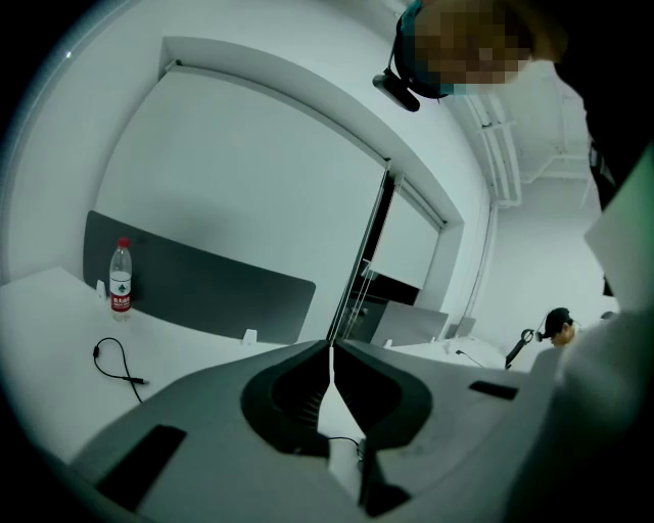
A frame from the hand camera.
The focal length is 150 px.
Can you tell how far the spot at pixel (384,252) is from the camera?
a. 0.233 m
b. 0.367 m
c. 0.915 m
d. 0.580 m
c
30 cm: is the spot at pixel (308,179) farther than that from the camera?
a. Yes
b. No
a
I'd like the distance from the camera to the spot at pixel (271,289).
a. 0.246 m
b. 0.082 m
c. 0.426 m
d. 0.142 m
c
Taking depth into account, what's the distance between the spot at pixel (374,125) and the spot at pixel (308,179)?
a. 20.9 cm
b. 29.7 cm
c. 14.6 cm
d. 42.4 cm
d
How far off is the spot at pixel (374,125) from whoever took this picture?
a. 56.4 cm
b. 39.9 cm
a
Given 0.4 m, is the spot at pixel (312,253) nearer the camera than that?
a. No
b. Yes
a
